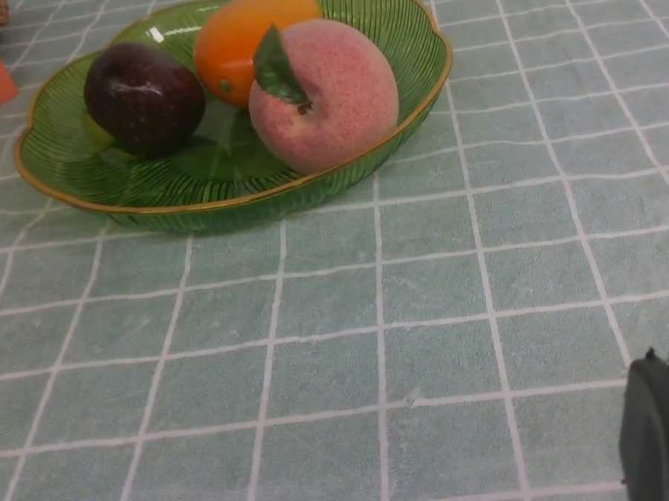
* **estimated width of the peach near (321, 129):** 7.3cm
